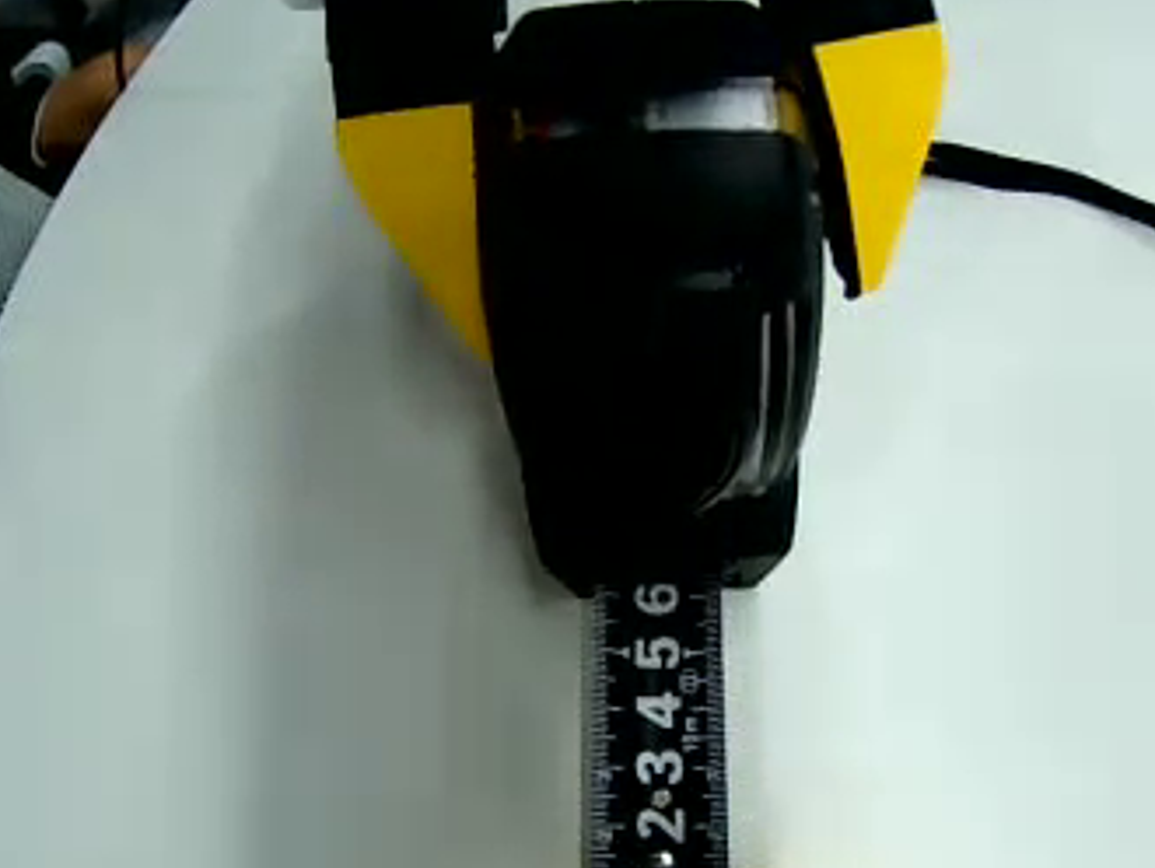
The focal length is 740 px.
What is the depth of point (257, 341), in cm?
17.3
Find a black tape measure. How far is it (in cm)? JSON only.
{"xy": [656, 827], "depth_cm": 11.5}
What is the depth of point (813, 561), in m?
0.144
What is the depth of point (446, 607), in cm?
14.6
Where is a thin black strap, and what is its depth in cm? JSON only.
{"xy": [953, 162], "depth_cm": 17.2}
